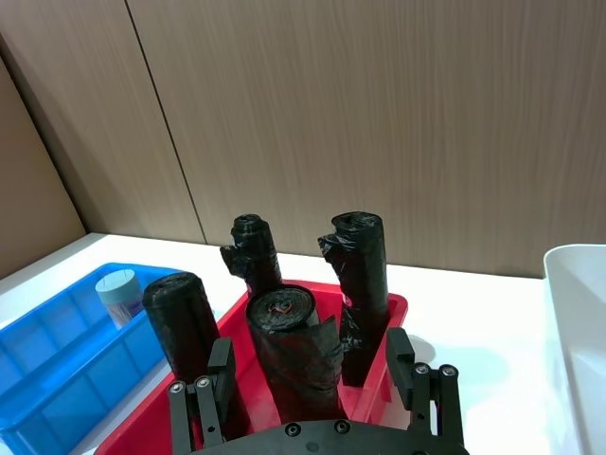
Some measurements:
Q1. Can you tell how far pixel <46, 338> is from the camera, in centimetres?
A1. That's 48.2 cm.

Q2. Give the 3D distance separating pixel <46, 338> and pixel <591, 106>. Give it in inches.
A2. Around 26.6 in.

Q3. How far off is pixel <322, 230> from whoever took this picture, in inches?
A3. About 23.0 in.

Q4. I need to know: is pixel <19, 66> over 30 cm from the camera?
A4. yes

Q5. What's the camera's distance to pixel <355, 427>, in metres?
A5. Pixel <355, 427> sits about 0.110 m away.

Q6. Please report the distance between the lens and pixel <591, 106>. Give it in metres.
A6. Depth: 0.356 m.

